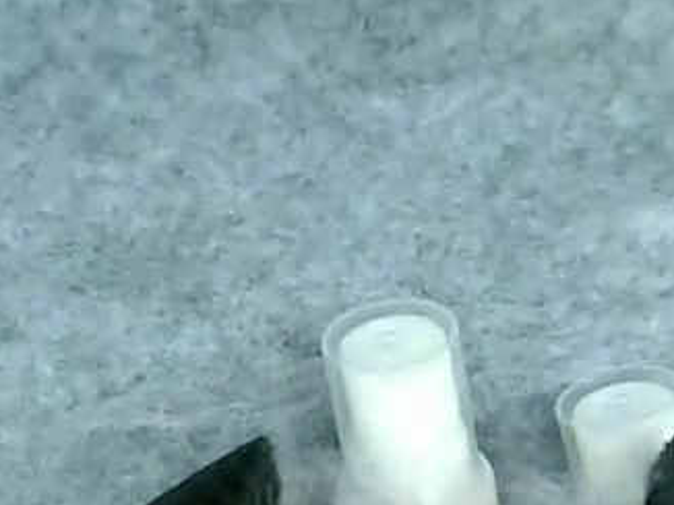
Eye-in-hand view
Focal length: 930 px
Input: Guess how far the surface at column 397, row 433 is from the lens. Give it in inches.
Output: 5
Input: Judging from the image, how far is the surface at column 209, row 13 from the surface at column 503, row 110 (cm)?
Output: 4
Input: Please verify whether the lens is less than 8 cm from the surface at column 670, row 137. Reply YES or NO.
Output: NO
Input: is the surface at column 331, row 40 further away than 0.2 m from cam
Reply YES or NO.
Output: NO
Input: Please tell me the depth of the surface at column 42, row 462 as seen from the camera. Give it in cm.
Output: 14
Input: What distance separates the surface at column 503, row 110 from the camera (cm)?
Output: 12
